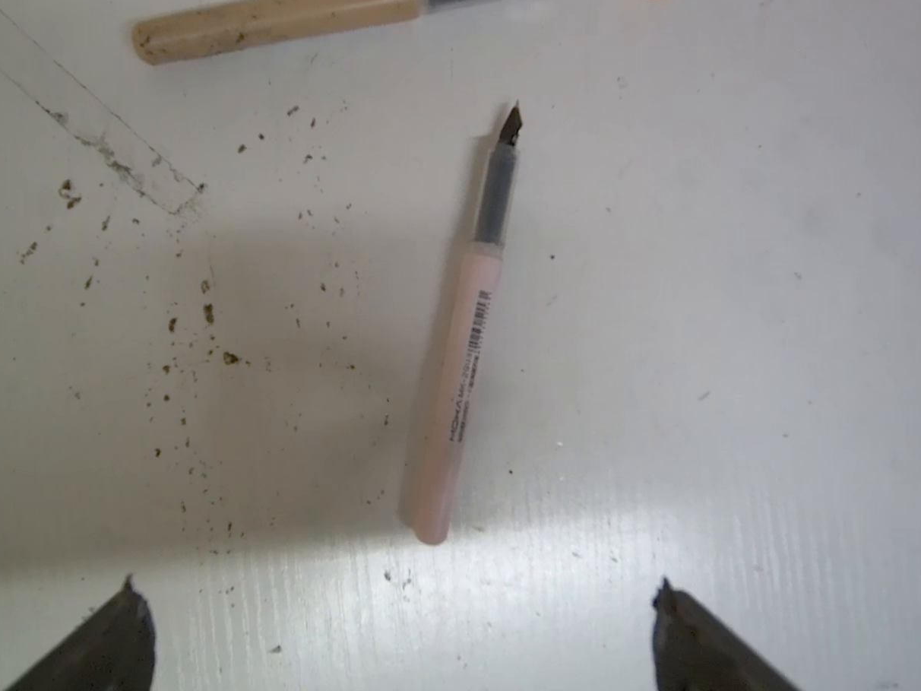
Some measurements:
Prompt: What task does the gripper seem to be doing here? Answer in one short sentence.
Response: It seems to be getting ready to pick up a pen from the table.

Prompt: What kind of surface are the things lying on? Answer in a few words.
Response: A scuffed white tabletop

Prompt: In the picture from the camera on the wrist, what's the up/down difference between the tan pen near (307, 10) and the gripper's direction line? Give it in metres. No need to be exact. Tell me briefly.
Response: Estimate: 0.10 meters up.

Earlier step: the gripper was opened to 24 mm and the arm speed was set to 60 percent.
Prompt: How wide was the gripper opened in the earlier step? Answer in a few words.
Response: 24 mm

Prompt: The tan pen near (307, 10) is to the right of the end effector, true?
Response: no

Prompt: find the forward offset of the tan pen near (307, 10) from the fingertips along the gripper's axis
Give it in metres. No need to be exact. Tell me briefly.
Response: 0.11 meters ahead.

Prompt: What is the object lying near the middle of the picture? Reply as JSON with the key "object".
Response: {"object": "pink pen with a dark pointed tip"}

